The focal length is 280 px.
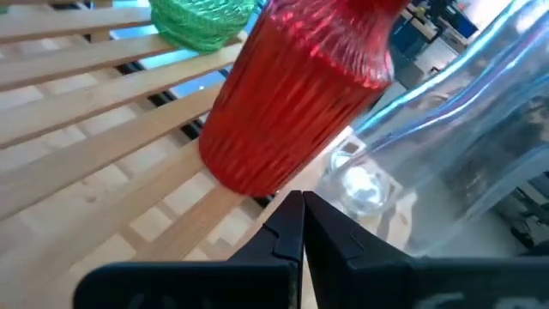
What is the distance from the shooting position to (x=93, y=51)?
0.505 feet

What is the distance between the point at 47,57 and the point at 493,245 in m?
3.169

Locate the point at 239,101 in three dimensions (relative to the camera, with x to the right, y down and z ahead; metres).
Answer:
(-0.017, -0.023, 0.118)

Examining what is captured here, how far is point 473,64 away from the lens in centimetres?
13.8

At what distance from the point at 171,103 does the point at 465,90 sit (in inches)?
6.22

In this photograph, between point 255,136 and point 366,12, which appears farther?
point 255,136

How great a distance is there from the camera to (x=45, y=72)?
0.131 m

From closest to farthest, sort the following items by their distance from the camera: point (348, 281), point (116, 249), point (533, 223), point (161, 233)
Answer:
point (348, 281), point (161, 233), point (116, 249), point (533, 223)

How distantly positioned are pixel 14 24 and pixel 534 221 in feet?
13.240

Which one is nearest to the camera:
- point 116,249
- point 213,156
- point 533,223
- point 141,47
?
point 213,156

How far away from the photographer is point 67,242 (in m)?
0.097

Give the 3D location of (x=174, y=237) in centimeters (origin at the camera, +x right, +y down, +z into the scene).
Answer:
(-4.4, 3.5, 11.7)

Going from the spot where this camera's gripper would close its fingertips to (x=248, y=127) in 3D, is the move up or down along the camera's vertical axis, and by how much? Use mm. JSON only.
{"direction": "up", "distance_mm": 30}

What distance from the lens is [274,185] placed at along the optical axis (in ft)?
0.466

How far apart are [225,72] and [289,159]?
0.110 m

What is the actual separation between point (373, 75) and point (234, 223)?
269 mm

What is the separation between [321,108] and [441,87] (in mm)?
87

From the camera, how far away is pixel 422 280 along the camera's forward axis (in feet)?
0.114

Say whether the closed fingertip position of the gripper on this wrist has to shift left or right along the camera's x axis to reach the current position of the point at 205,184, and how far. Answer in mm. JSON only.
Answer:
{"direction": "left", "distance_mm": 48}

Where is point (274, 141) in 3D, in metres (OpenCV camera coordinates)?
(-0.002, -0.006, 0.120)

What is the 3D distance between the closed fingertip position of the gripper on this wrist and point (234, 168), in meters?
0.044

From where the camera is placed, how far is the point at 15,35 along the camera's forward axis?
5.30 inches

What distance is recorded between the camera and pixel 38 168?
10.6 centimetres

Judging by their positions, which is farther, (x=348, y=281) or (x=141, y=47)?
(x=141, y=47)

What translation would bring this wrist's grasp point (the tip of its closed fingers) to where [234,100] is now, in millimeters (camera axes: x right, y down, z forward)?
(-30, -42, 11)

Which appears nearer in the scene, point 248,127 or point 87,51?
point 248,127

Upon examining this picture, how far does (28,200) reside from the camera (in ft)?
0.324
